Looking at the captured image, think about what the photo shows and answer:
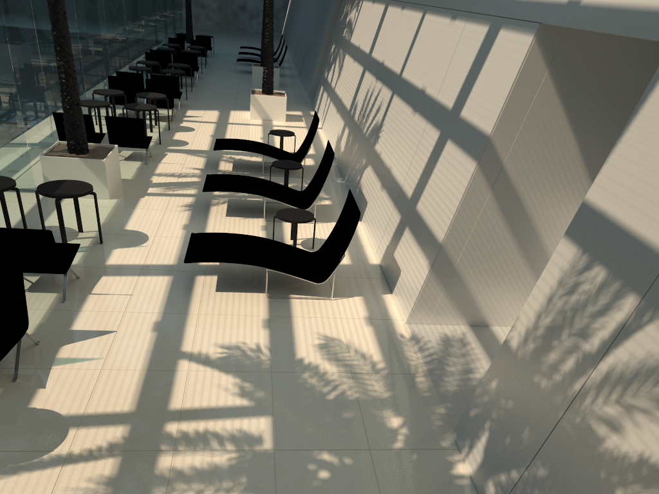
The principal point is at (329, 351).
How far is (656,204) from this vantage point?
10.9ft

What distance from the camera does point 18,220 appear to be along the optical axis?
8.26 m

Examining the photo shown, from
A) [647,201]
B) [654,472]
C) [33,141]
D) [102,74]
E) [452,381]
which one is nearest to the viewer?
[654,472]

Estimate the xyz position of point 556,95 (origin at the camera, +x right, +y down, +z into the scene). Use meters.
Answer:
(2.22, -2.50, 5.47)

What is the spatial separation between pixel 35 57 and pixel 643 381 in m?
11.8

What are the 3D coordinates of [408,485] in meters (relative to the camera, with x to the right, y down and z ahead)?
(0.64, 1.09, 4.52)

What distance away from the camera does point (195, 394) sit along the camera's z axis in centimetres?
525

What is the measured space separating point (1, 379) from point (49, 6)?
20.4 feet

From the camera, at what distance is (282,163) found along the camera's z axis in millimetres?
10350

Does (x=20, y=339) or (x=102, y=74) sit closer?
(x=20, y=339)

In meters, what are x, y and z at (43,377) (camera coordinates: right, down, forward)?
(-2.68, 0.25, 5.25)

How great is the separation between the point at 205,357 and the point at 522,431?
3193 millimetres

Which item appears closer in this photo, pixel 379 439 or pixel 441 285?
pixel 379 439

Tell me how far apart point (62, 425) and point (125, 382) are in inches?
28.9

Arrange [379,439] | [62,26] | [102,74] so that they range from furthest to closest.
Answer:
[102,74], [62,26], [379,439]

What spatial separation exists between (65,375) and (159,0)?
884 inches

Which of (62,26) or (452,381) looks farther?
(62,26)

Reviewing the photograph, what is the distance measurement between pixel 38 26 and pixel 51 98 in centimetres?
125

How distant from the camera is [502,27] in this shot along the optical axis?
5.84 metres

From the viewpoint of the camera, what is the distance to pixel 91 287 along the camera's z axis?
6.78m

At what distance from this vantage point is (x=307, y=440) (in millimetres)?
4866

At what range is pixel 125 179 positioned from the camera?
10304mm

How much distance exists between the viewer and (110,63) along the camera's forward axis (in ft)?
52.0
